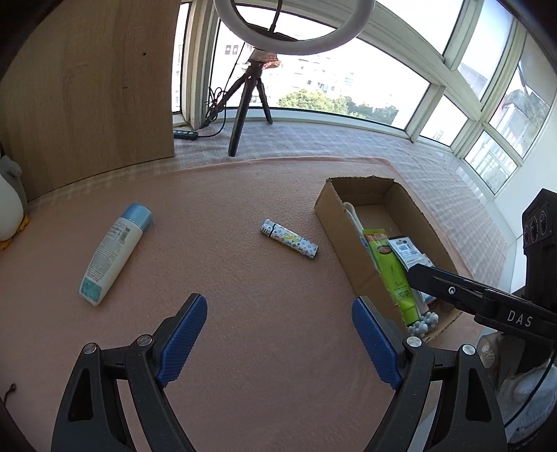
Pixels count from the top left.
Range to the mat at 243,195?
Approximately 33.1 cm
Along the viewing direction, how far away is the point at 284,233?
Approximately 29.2 cm
Is the point at 276,182 at a shallower depth than the point at 313,167? (Y/N)
Y
Is the gap between the camera and the point at 227,125 smaller than 100 cm? (Y/N)
Y
What's nearer the camera in this picture, the point at 188,212 or the point at 143,299?
The point at 143,299
Say the depth of the point at 103,242.
Approximately 20.1 cm
Checking: how far is the point at 284,233 from the mat at 243,195?
Approximately 9.7 cm
What's the 3D distance the point at 313,167 to the point at 103,242?
Approximately 39.4 cm
